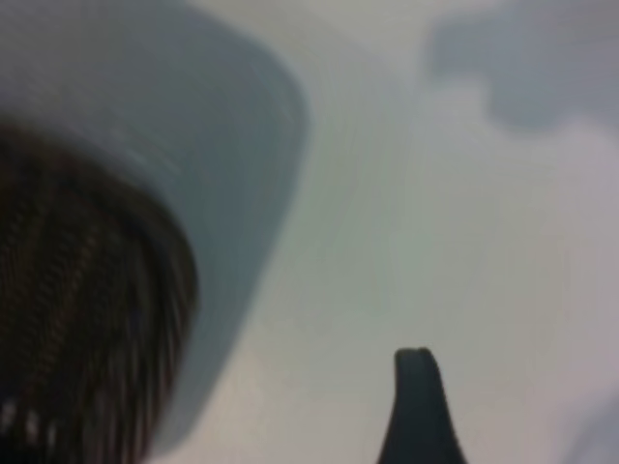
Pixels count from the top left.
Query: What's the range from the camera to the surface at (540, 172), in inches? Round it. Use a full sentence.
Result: In camera coordinates, the surface at (540, 172) has a depth of 10 in.
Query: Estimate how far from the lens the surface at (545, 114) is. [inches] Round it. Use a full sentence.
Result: Looking through the camera, the surface at (545, 114) is about 10 in away.
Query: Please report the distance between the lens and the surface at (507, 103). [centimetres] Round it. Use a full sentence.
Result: From the viewpoint of this photo, the surface at (507, 103) is 26 cm away.
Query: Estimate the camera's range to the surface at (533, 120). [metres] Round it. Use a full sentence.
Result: The distance from the camera to the surface at (533, 120) is 0.26 m.
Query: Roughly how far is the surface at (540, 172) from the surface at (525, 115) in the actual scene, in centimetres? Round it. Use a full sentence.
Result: As the crow flies, the surface at (540, 172) to the surface at (525, 115) is 3 cm.
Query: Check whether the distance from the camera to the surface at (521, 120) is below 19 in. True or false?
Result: true
